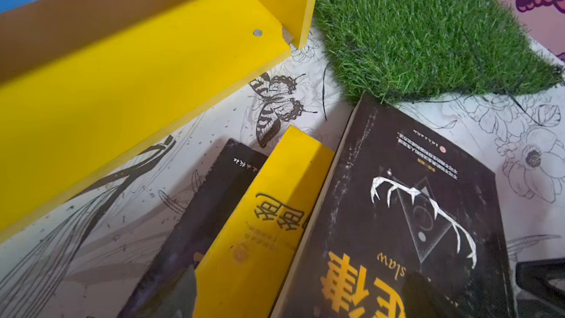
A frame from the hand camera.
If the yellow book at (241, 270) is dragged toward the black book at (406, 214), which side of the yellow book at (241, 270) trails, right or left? left
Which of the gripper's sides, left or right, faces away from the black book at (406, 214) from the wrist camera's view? left
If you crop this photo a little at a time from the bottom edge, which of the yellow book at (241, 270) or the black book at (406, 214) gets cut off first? the yellow book
